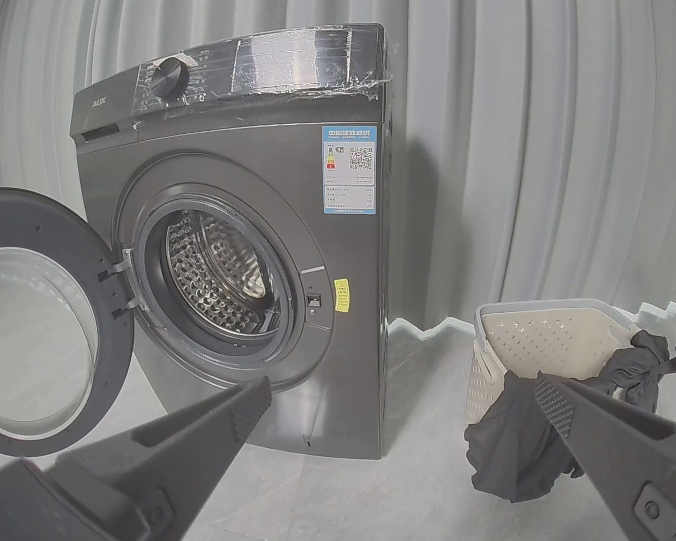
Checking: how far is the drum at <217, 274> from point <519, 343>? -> around 78.9 cm
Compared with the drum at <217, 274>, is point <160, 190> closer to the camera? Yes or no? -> yes
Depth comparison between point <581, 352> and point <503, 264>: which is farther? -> point <503, 264>
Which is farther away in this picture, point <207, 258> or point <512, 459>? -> point <207, 258>
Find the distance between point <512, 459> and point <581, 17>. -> around 130.1 cm
